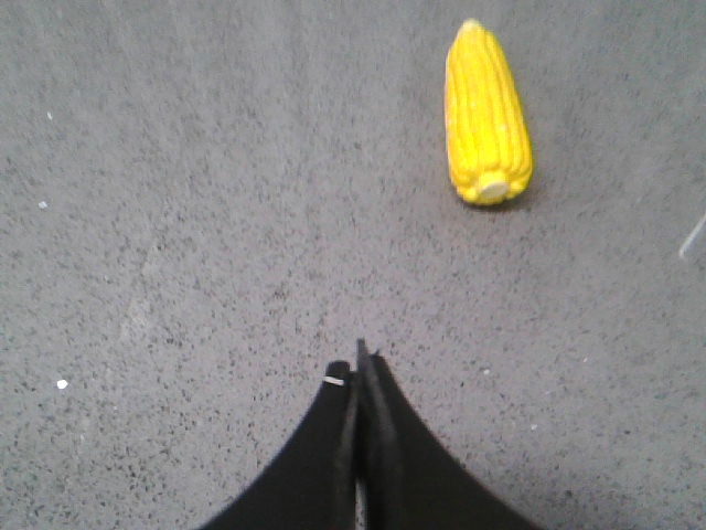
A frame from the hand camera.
Find the distance between point (x=122, y=116) and the camera. I need it in inches. -> 15.9 in.
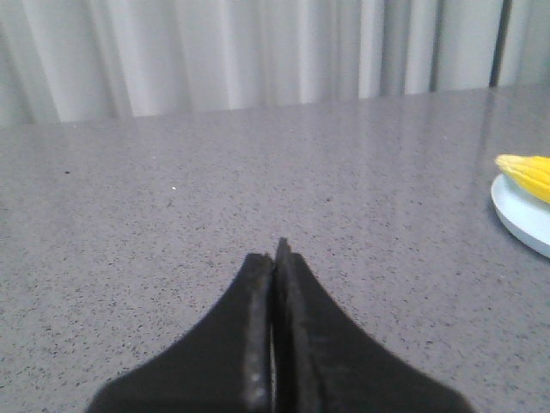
Find the distance between point (x=528, y=391) and the camera. I need it in inches. -> 10.3 in.
